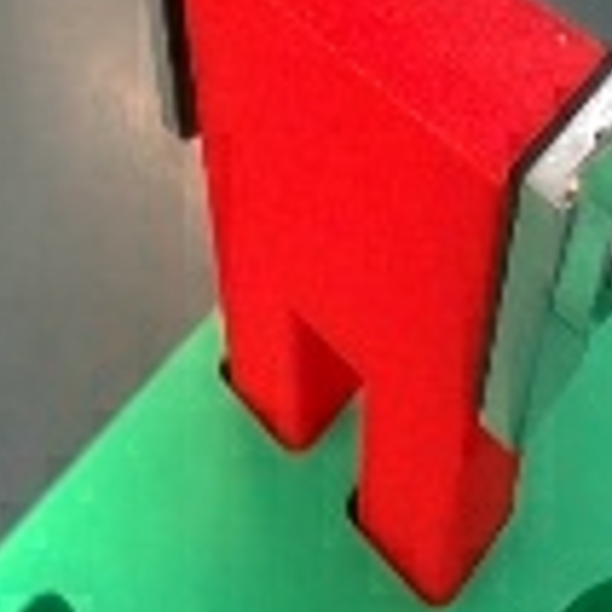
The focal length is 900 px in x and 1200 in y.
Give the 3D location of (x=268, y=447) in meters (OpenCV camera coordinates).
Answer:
(-0.008, 0.023, 0.193)

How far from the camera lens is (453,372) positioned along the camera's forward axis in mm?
135

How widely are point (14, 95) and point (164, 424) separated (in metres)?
0.154

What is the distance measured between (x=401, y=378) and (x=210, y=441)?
2.41 inches

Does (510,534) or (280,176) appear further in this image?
(510,534)

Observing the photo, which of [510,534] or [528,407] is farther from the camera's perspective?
[510,534]

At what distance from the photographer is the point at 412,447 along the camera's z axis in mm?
154

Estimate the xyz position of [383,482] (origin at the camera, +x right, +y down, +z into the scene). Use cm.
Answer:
(1.5, 2.5, 16.8)

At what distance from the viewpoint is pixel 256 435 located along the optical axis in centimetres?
19.4

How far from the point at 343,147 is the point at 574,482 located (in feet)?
0.297

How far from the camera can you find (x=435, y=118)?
0.374ft

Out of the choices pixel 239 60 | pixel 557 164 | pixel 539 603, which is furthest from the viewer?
pixel 539 603

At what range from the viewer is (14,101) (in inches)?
12.25

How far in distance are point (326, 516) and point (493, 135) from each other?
0.090 m

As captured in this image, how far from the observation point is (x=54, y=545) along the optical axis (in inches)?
7.23

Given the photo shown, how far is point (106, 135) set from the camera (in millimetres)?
303

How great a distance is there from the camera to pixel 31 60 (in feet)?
1.049

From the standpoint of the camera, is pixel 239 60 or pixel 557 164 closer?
pixel 557 164

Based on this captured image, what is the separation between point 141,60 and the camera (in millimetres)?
319

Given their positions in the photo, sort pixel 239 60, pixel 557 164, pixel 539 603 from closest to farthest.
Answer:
pixel 557 164 → pixel 239 60 → pixel 539 603

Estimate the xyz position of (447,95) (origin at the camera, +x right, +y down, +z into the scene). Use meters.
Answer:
(0.018, -0.020, 0.116)

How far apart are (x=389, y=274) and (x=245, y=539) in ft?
0.221

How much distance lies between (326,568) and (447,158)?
8.6 cm
